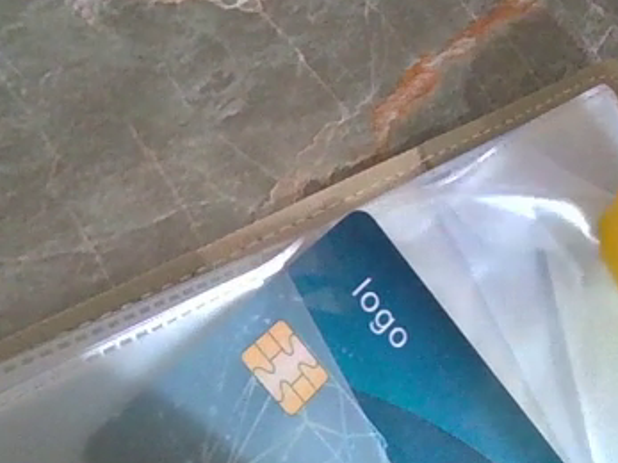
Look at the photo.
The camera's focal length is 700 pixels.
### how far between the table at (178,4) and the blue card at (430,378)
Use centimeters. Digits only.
7.1

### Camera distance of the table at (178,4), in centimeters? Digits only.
11.7

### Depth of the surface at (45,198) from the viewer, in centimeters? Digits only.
10.2

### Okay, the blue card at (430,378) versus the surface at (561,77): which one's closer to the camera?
blue card at (430,378)

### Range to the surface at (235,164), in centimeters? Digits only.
11.4

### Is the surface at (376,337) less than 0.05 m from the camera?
Nope.

